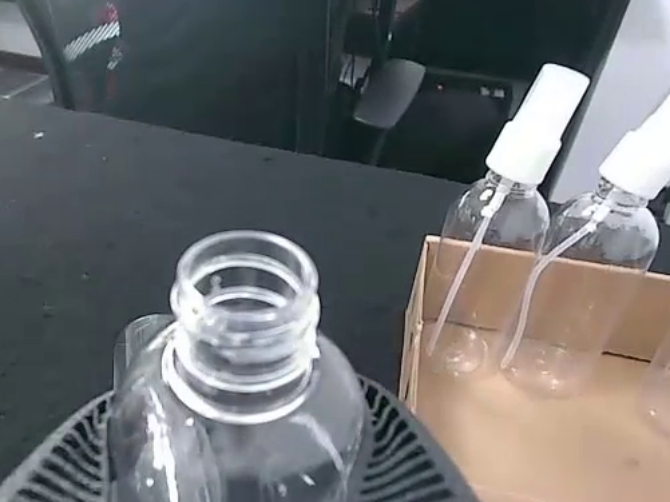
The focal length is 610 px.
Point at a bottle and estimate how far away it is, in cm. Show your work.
Pixel: (502, 212)
Edges: (435, 367), (563, 67)
Size in pixels = sqrt((563 - 435)^2 + (367 - 67)^2) = 326 px
Physical size: about 13.6 cm
Depth = focal length * physical size / size in pixels = 610 * 13.6 / 326 = 25.4 cm
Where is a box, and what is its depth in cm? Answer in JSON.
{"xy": [579, 483], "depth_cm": 24.1}
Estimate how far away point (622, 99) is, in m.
1.545
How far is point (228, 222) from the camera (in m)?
0.371
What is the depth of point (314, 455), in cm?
9.6
